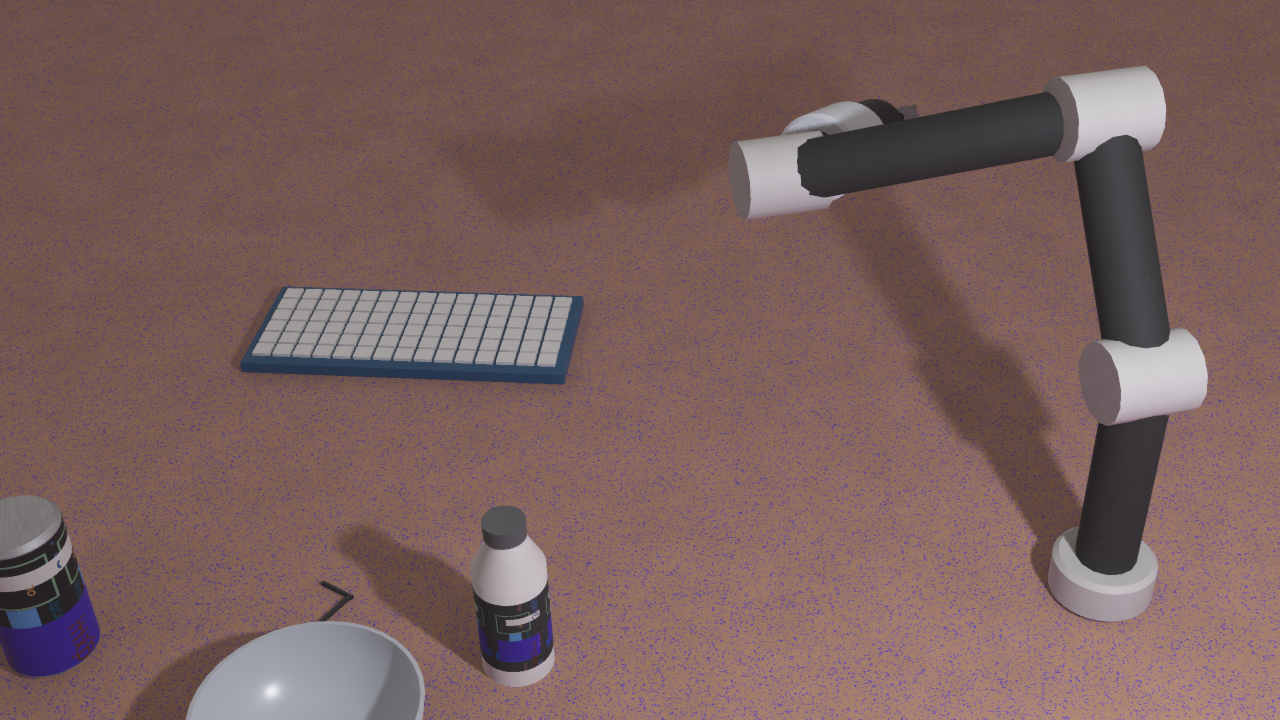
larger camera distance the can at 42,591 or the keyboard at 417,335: the keyboard
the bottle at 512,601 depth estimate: 40in
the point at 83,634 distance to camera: 42in
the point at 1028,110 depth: 39in
